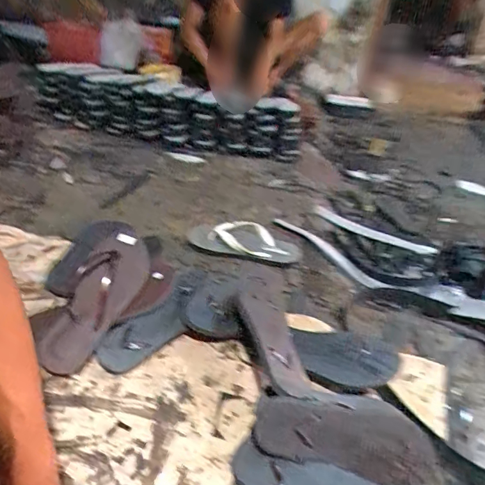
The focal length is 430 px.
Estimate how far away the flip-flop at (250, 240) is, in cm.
100.2
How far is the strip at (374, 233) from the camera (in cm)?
122.3
